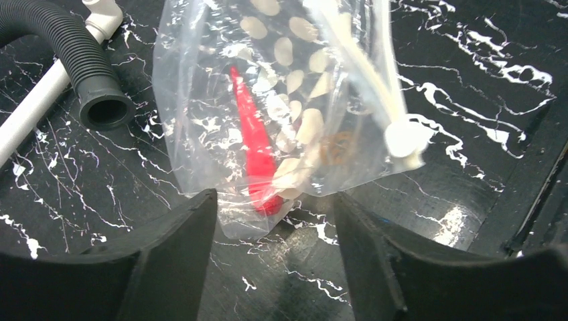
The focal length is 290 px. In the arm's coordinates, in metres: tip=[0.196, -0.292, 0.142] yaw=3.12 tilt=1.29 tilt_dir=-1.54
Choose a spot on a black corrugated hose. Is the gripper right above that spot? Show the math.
Black corrugated hose: at (30, 17)
Going straight down, the gripper lands at: (274, 197)
Offset right in the picture ≈ -0.319 m
Offset up in the picture ≈ 0.263 m
Picture right, in the arm's axes = (cos(yaw), sin(yaw)) = (cos(3.12), sin(3.12)) = (-1.000, 0.022)
Picture up, in the arm's axes = (-sin(yaw), cos(yaw)) = (-0.022, -1.000)
Move = offset right · picture right + offset up · picture up = -0.319 · (-1.000, 0.022) + 0.263 · (-0.022, -1.000) = (0.313, -0.270) m
Target = tip + move = (0.196, -0.292) + (0.313, -0.270) = (0.509, -0.562) m
Length of the move = √(0.313² + (-0.270)²) = 0.413 m
Lined up (within 0.02 m)? 0.413 ≥ 0.02, so no
